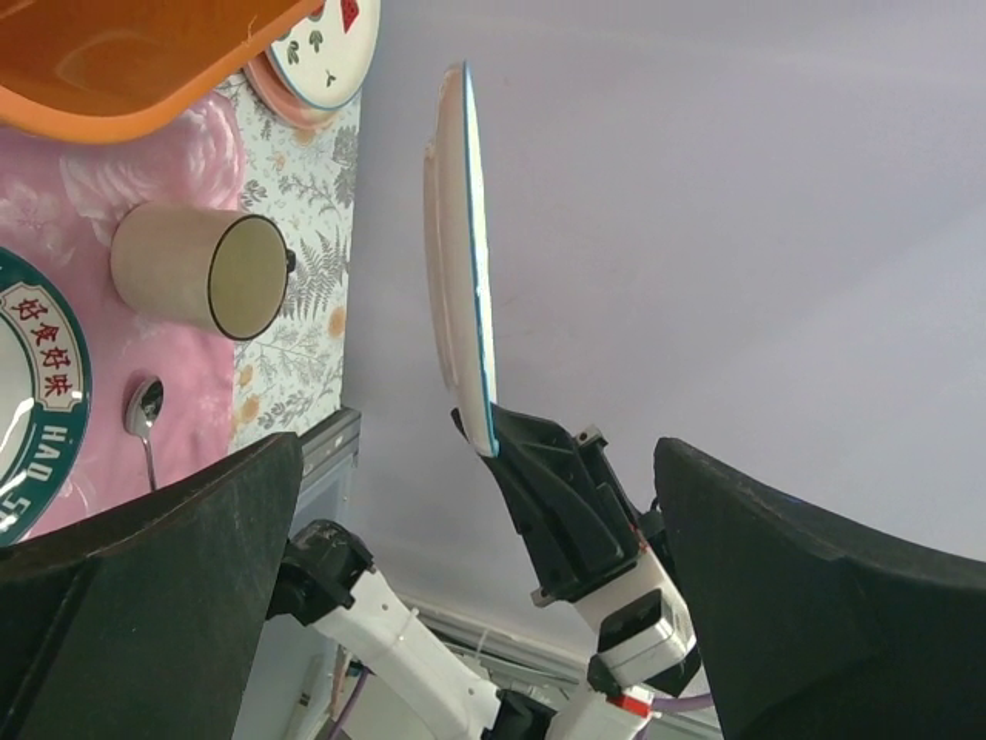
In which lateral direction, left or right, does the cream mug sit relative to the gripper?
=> Left
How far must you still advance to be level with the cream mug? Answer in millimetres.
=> Approximately 210 millimetres
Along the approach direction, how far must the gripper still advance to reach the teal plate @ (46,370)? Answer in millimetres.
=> Approximately 151 millimetres
